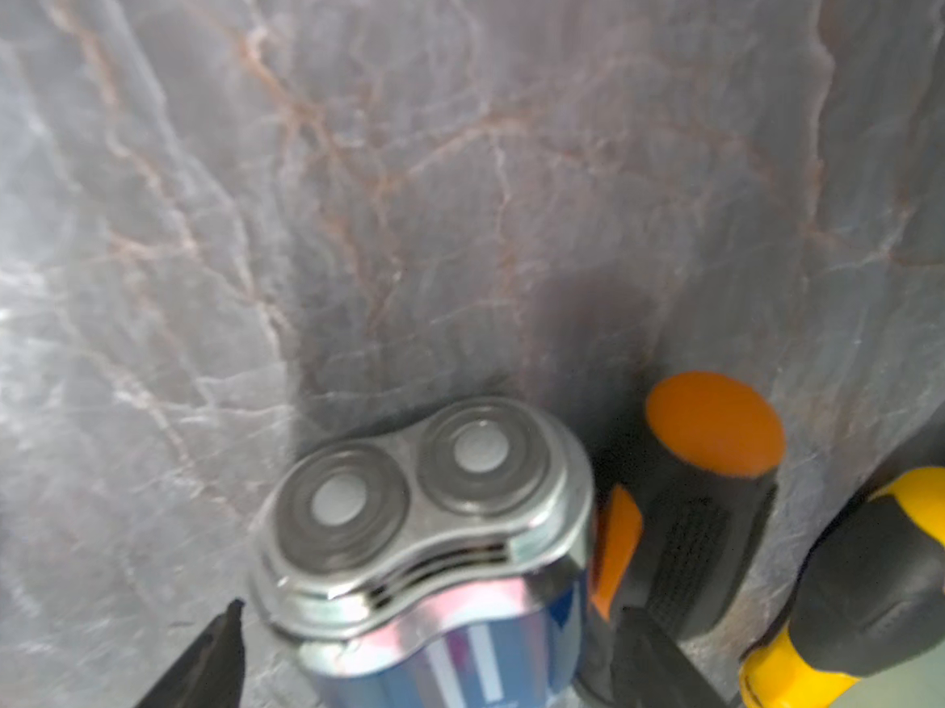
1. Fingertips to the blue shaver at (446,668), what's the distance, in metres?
About 0.011 metres
